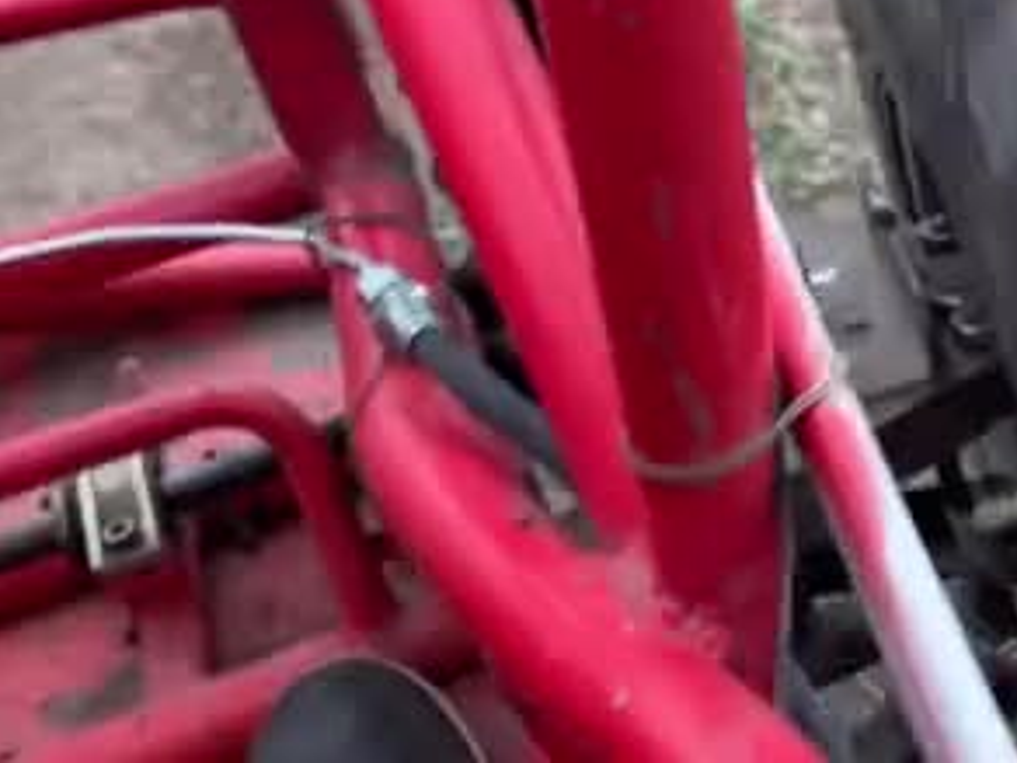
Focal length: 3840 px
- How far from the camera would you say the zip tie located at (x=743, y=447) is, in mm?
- 810 mm.
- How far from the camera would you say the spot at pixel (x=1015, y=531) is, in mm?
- 992 mm.
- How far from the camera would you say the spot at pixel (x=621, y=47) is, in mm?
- 712 mm.
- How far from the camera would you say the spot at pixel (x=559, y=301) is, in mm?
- 884 mm.
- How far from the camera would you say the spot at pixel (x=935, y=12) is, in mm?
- 890 mm.
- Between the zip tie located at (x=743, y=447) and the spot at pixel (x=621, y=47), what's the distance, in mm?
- 129 mm.
